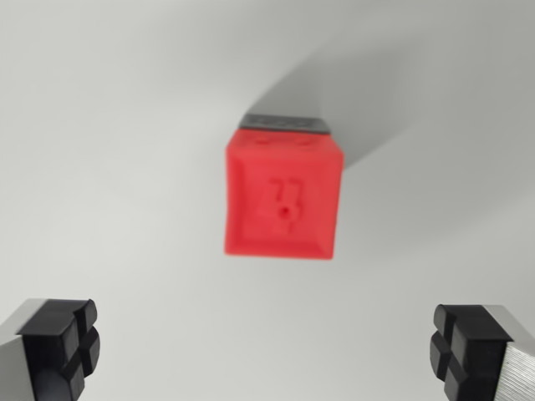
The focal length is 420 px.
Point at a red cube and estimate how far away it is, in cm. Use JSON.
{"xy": [285, 160], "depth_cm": 19.5}
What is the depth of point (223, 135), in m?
0.295
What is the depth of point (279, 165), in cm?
19.6
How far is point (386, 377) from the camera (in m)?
0.354
